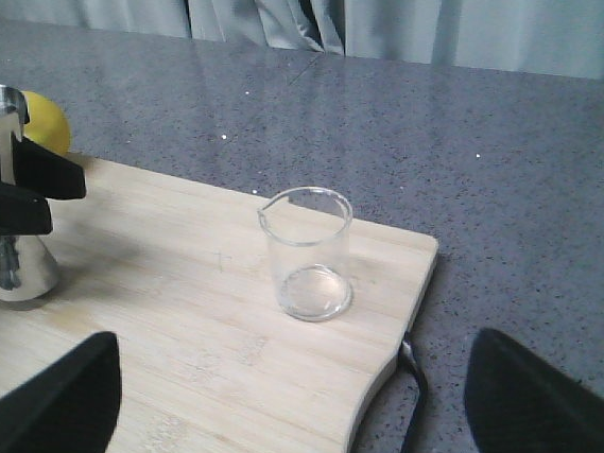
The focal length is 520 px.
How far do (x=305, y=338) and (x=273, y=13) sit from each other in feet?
1.645

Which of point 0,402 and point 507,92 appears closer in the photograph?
point 0,402

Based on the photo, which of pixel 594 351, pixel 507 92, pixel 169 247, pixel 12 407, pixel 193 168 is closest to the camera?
pixel 12 407

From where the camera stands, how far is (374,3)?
23.69 inches

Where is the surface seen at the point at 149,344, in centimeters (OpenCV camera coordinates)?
(-8.4, 6.5, 28.6)

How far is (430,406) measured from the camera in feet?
0.873

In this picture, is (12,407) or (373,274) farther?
(373,274)

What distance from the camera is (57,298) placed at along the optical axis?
12.56 inches

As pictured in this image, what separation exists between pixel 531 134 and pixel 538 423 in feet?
1.426

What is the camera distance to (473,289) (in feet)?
1.075

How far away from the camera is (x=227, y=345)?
0.282 m

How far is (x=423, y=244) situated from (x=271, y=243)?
0.381 ft

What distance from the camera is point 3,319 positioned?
0.308 metres

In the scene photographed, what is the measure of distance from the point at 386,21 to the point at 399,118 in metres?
0.169

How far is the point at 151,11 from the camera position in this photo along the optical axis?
73.4 centimetres

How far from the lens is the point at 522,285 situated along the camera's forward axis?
32.7cm

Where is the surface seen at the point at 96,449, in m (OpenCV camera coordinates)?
(-0.040, 0.043, 0.101)
